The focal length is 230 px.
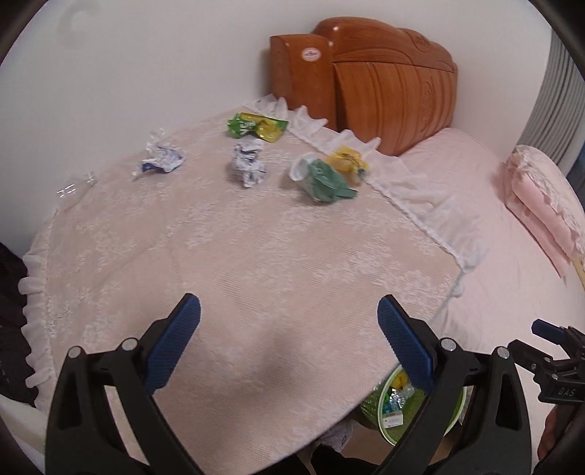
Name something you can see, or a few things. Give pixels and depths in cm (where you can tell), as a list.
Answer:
- green-yellow packet (256, 124): 40.0 cm
- lace-covered table (256, 263)
- clear plastic scrap (75, 185)
- green crumpled wrapper (324, 179): 28.2 cm
- yellow wrapper (346, 163): 31.2 cm

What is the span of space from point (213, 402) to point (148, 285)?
15.7cm

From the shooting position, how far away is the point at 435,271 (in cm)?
23.5

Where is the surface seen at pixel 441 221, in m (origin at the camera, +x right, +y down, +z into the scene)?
(0.219, -0.024, 0.268)

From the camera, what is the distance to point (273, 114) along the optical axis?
464mm

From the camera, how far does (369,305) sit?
0.219 metres

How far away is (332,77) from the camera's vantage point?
470mm

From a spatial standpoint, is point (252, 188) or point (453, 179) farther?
point (453, 179)

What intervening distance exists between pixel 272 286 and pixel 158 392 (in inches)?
6.94

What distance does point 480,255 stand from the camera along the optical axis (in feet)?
0.813

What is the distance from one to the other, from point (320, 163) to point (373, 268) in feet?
0.496

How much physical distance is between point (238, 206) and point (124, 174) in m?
0.294

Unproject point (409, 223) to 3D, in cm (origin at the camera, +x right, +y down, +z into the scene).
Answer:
(16.7, -2.0, 27.8)

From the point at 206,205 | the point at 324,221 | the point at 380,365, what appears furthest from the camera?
the point at 206,205

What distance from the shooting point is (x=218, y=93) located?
0.444 meters

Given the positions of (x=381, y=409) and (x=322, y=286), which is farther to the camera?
(x=381, y=409)

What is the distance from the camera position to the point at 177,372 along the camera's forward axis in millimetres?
179

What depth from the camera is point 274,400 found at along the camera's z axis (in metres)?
0.167
